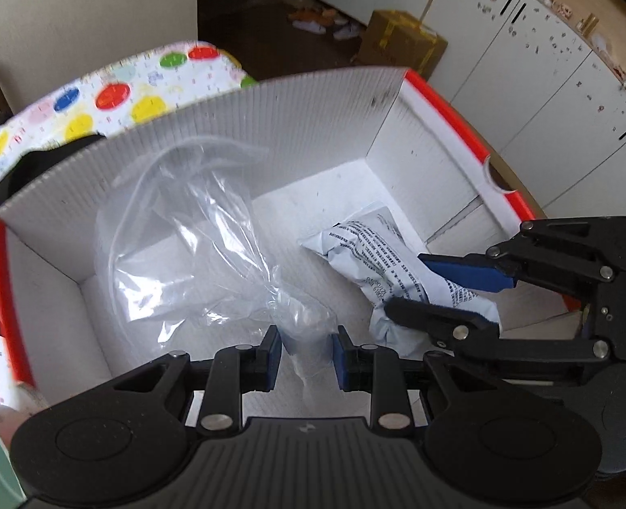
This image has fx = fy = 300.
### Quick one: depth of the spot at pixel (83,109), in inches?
9.8 in

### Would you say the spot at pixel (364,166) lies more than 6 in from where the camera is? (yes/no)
yes

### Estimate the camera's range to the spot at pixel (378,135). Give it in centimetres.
22.6 cm

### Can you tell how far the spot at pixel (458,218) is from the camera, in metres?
0.192 m

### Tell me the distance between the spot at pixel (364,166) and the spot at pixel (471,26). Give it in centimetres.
157.9 cm

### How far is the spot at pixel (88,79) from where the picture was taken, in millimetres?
268 mm

